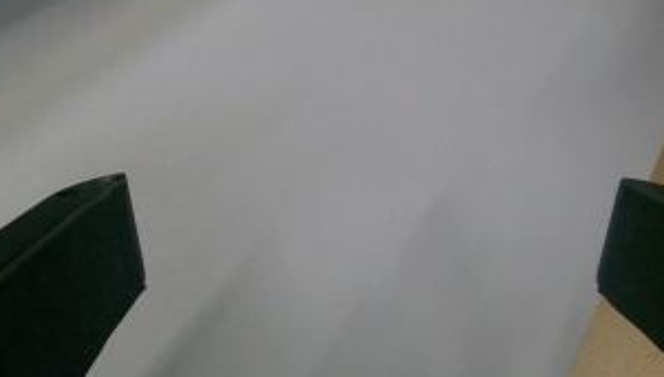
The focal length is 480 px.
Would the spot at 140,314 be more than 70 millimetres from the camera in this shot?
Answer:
yes
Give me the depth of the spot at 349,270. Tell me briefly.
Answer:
In this image, the depth of the spot at 349,270 is roughly 135 millimetres.
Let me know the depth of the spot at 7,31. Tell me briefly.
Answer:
In camera coordinates, the spot at 7,31 has a depth of 172 millimetres.
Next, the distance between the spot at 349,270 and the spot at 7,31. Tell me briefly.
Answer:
Between the spot at 349,270 and the spot at 7,31, the distance is 149 millimetres.
